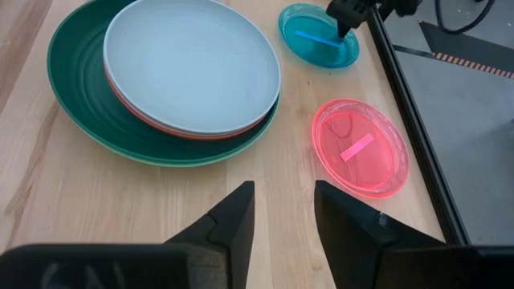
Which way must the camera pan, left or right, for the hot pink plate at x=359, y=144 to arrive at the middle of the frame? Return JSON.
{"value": "right"}
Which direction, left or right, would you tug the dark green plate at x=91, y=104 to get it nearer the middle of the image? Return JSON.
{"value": "right"}
